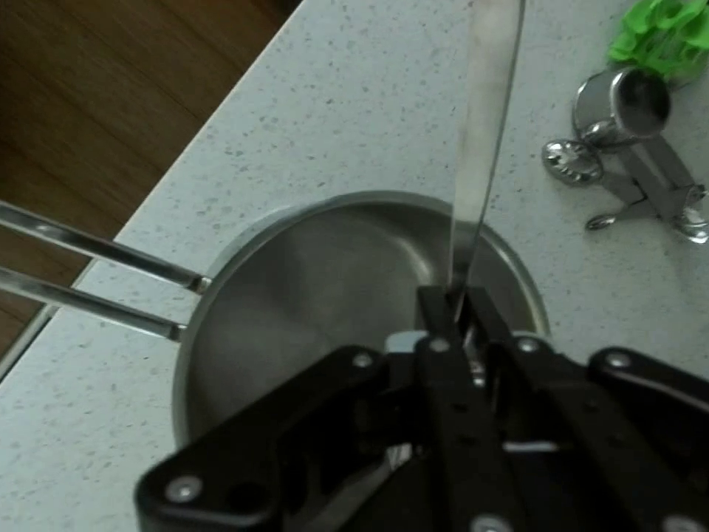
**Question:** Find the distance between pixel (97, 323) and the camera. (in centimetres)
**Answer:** 29.2 cm

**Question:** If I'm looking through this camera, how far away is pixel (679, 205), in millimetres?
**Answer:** 397 mm

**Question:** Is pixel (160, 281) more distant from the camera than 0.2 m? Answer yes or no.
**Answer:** yes

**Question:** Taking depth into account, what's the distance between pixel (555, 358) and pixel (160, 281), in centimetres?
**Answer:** 23.3 cm

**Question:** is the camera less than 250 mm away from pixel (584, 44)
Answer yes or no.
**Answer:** no

